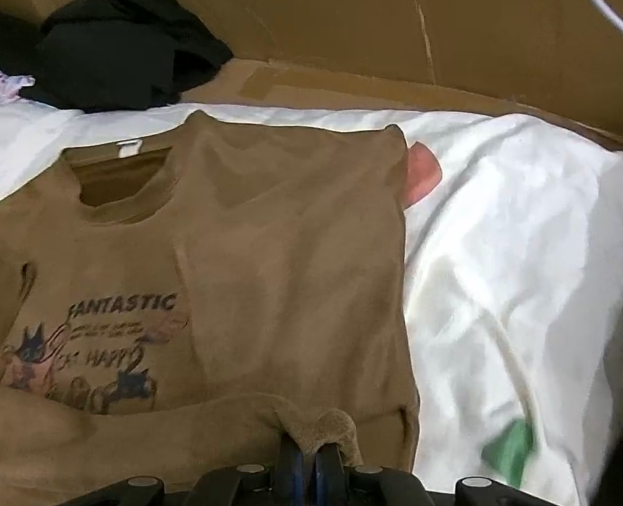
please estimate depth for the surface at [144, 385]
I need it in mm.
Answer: 340 mm
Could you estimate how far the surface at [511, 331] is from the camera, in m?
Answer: 0.290 m
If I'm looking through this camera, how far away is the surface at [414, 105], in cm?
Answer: 45.5 cm
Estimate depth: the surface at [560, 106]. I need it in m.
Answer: 0.388 m
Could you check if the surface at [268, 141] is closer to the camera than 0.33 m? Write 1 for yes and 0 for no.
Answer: 0
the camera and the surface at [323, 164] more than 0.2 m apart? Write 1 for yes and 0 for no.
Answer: 1
